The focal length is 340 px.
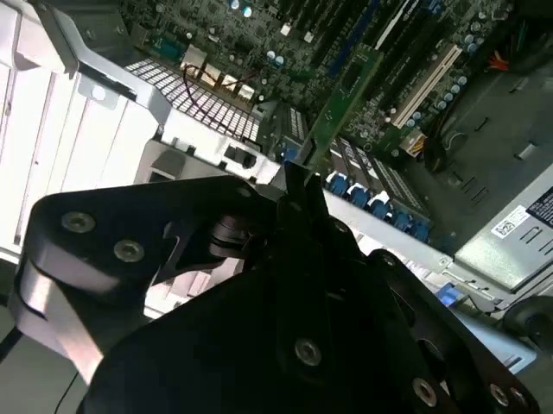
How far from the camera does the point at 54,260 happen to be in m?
0.066

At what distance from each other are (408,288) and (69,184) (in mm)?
436

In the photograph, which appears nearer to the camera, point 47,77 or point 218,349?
point 218,349

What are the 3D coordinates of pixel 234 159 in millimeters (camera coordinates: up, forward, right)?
(29, 217, -26)

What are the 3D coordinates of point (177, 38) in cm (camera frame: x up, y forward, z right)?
(15.7, 31.9, -9.2)

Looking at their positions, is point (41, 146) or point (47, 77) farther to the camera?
point (41, 146)

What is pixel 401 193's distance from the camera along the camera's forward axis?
30.1cm

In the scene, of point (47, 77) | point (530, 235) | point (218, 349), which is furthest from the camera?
point (47, 77)

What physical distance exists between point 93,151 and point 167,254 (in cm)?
36.5

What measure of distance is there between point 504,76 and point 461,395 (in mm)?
302

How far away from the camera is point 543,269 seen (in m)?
0.256

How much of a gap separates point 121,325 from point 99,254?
0.015 meters

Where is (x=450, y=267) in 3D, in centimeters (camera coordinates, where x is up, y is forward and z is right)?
(-4.7, 25.6, 13.2)

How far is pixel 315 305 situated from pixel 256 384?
0.86 inches

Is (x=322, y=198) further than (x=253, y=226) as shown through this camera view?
Yes

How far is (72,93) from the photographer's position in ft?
1.199

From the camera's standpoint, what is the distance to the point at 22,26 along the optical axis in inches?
7.23

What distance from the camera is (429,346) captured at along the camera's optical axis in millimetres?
100

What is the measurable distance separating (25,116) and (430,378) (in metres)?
0.460

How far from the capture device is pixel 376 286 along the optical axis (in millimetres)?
92

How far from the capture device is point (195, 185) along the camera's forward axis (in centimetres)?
10.3

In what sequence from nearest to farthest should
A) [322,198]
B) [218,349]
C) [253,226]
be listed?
[218,349]
[253,226]
[322,198]

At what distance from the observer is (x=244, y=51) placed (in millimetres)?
320
